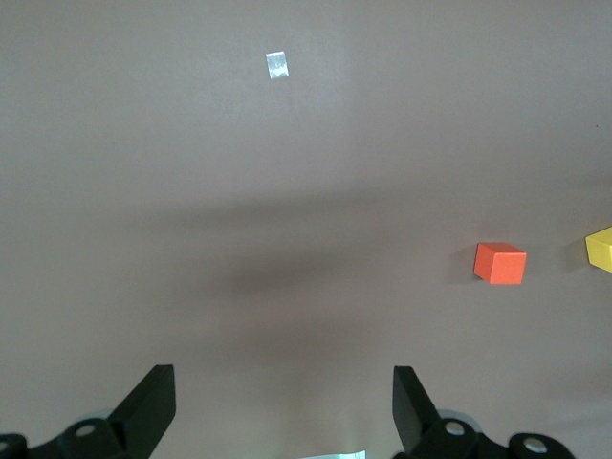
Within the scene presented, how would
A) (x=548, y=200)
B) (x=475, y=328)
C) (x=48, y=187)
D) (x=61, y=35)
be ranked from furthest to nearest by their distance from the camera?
(x=475, y=328) > (x=548, y=200) > (x=48, y=187) > (x=61, y=35)

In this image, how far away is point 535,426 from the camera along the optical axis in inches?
26.96

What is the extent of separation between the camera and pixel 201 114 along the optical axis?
481 mm

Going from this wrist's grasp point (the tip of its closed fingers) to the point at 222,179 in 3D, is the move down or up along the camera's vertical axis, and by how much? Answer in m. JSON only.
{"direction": "up", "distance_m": 0.136}

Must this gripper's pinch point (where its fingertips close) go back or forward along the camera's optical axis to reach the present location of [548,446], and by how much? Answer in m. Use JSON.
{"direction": "back", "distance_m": 0.071}

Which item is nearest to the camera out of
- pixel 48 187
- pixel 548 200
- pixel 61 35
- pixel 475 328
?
pixel 61 35

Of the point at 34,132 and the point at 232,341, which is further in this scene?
the point at 232,341

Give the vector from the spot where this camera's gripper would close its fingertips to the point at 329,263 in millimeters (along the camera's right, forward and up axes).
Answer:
(41, 391, 18)

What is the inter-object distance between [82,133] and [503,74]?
0.567 m

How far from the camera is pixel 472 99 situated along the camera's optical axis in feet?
1.671

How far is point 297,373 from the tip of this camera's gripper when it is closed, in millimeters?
469

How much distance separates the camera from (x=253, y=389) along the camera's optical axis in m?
0.603

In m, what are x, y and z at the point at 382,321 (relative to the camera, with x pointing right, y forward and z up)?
(0.118, 0.592, -0.141)

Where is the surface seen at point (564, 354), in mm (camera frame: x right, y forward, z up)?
(449, 646, -212)

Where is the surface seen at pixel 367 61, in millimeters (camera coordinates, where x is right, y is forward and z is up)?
(77, 483, 225)

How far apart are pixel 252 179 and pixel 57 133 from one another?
0.254 meters

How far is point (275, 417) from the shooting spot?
0.622 meters

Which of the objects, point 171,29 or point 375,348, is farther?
point 375,348

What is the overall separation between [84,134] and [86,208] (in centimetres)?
9.9

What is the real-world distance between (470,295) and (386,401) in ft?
0.757

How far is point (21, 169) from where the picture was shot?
479mm

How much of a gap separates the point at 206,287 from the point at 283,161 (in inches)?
8.55

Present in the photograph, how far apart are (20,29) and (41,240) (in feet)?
0.860

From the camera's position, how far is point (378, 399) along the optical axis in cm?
63.2

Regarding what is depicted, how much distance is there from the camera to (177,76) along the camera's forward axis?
466mm

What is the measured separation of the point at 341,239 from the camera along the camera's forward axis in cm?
54.7

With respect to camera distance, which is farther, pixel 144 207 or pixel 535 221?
pixel 535 221
